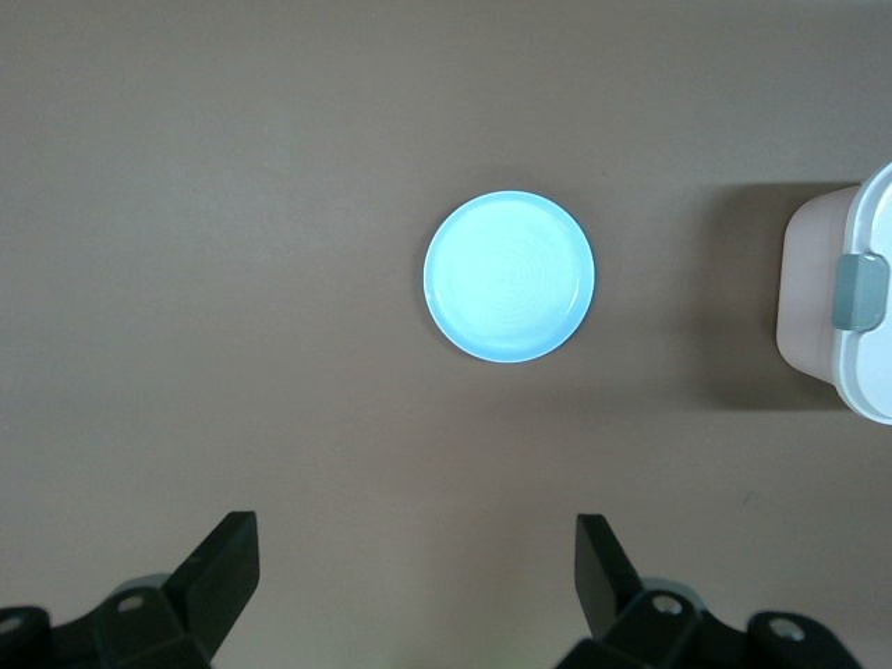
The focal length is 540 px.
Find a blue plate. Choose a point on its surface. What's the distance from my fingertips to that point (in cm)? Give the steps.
Where the fingertips would meet: at (416, 544), depth ≈ 16.4 cm
Blue plate: at (509, 264), depth ≈ 59.7 cm
Ahead = object depth − fingertip depth = 59.7 − 16.4 = 43.3 cm
Right of the fingertips ≈ 7.5 cm
Down from the fingertips ≈ -14.6 cm
Straight-line distance = √(ahead² + right² + down²) = √(43.3² + 7.5² + (-14.6)²) = 46.3 cm
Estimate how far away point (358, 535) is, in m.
0.649
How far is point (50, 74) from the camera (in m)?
0.570
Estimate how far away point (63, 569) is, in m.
0.653
